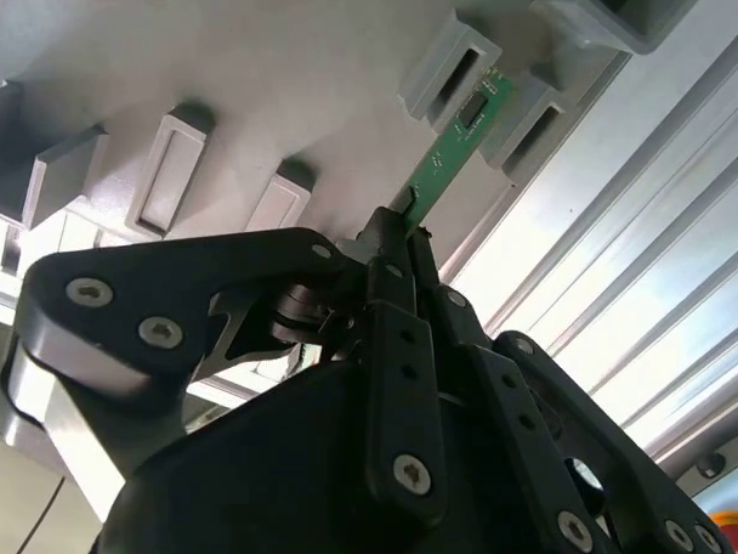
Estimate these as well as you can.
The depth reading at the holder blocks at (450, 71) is 16.4 cm.
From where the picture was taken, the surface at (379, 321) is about 9.6 cm away.
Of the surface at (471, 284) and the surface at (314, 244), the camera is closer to the surface at (314, 244).
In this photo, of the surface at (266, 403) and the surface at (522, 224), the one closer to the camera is the surface at (266, 403).
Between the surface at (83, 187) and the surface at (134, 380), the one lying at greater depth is the surface at (83, 187).
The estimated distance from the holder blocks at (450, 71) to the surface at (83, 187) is 16.4 cm.
